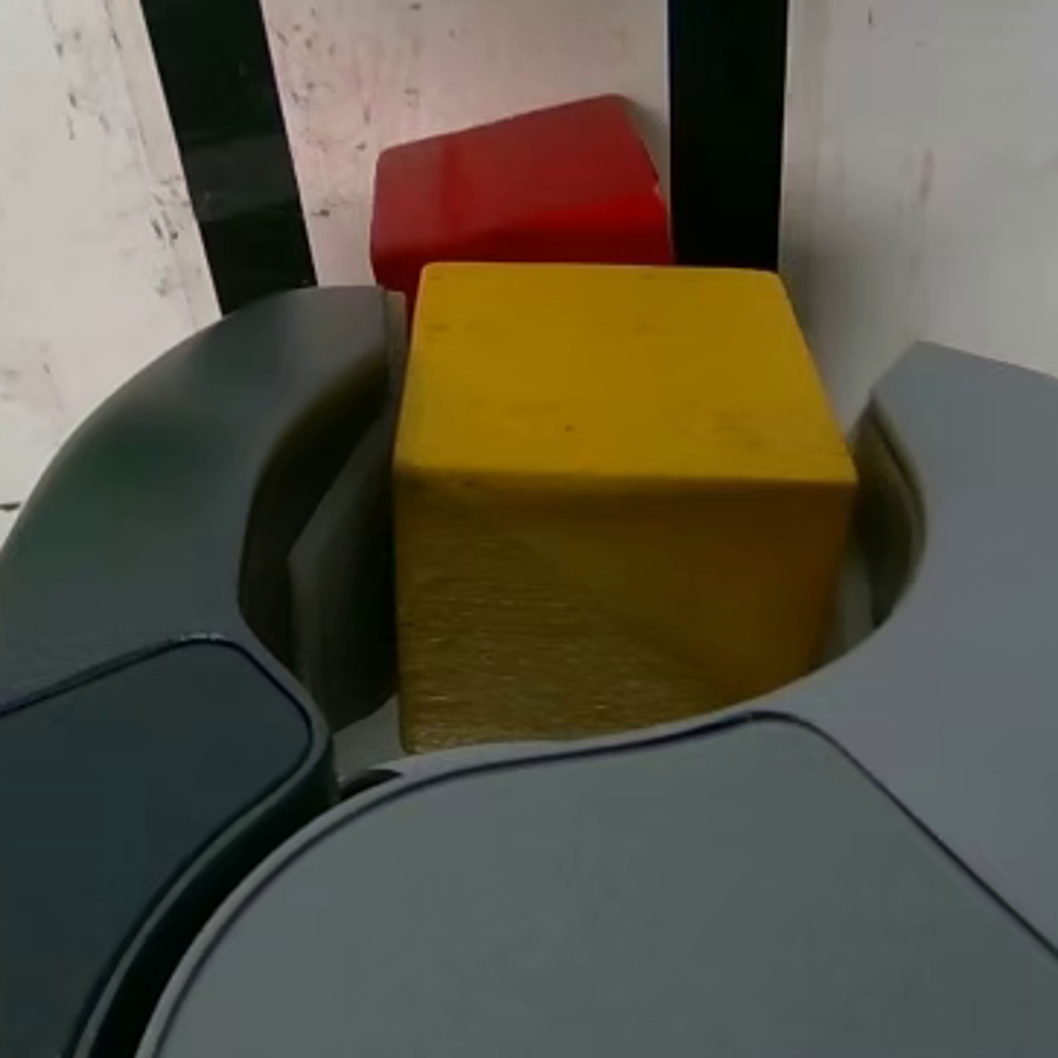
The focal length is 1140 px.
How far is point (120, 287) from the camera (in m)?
0.194
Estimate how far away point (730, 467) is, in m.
0.094
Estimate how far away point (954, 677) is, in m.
0.066
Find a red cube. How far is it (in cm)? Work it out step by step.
Position in the image: (520, 199)
Edges: (370, 218), (656, 176)
Size in the image = √((656 - 370)² + (218 - 176)²) = 289 px
Actual size ≈ 3.8 cm
Depth = focal length × actual size / size in the image = 1140 × 3.8 / 289 = 15.0 cm
